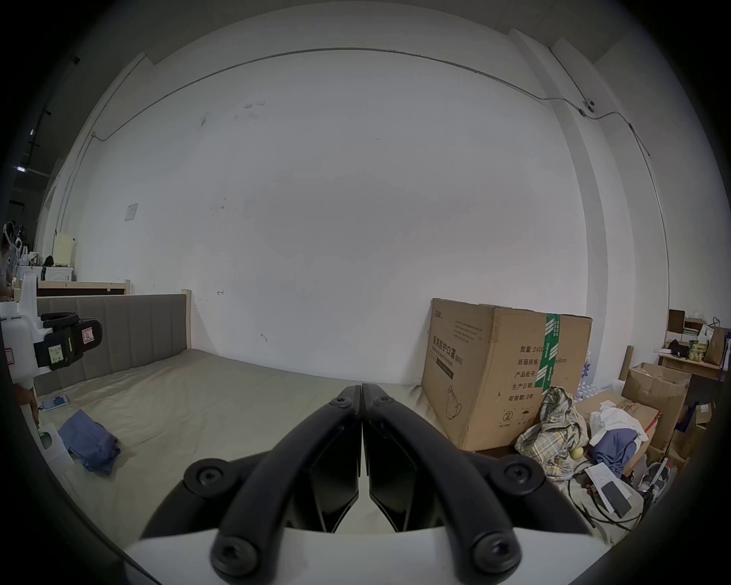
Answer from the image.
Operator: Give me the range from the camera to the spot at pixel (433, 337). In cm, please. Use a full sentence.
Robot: The distance from the camera to the spot at pixel (433, 337) is 107.2 centimeters.
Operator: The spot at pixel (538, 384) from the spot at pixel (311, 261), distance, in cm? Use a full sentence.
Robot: The 3D distance between the spot at pixel (538, 384) and the spot at pixel (311, 261) comes to 116.9 centimeters.
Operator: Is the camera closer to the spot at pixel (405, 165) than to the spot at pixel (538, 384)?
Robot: no
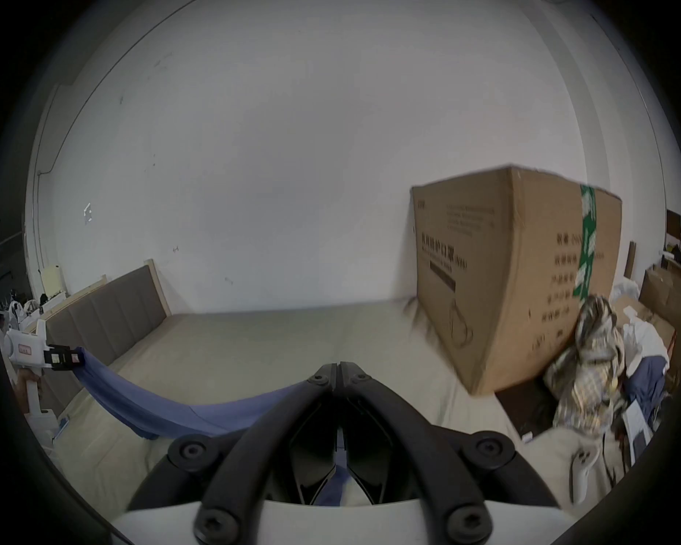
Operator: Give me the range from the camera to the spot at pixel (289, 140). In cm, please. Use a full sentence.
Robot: The distance from the camera to the spot at pixel (289, 140) is 74.7 centimeters.
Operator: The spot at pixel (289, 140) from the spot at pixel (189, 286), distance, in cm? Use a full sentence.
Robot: The 3D distance between the spot at pixel (289, 140) and the spot at pixel (189, 286) comes to 96.2 centimeters.
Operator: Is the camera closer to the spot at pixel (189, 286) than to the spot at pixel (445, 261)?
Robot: no
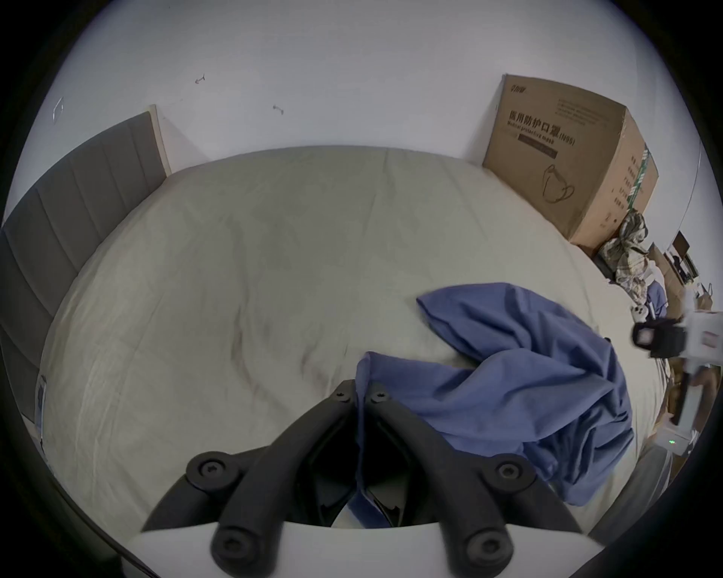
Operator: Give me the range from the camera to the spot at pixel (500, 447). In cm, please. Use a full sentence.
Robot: The distance from the camera to the spot at pixel (500, 447) is 12.2 centimeters.
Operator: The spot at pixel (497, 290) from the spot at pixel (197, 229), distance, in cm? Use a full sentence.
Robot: The 3D distance between the spot at pixel (497, 290) and the spot at pixel (197, 229) comes to 50.6 centimeters.
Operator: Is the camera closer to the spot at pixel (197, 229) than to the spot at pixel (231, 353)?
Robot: no
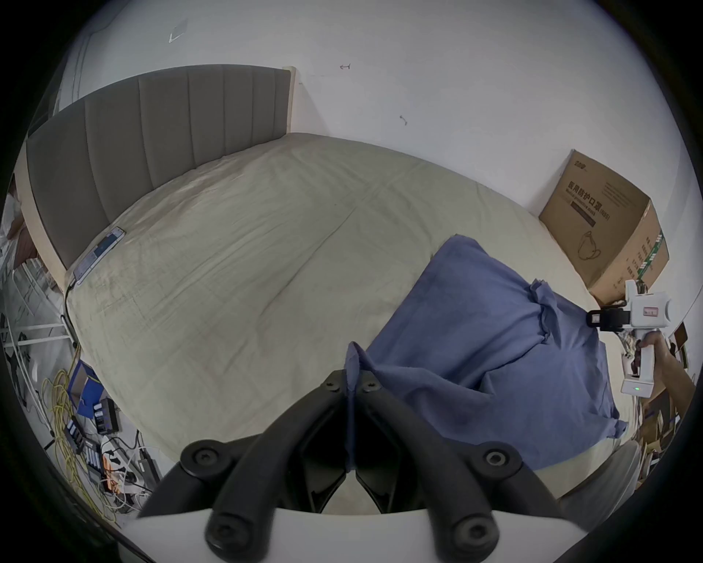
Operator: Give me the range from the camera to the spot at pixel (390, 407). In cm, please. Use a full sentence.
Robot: The distance from the camera to the spot at pixel (390, 407) is 7.2 centimeters.
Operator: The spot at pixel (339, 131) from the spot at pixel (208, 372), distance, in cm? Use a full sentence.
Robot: The 3D distance between the spot at pixel (339, 131) and the spot at pixel (208, 372) comes to 114.2 centimeters.
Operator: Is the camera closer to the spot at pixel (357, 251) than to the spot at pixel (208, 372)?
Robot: no
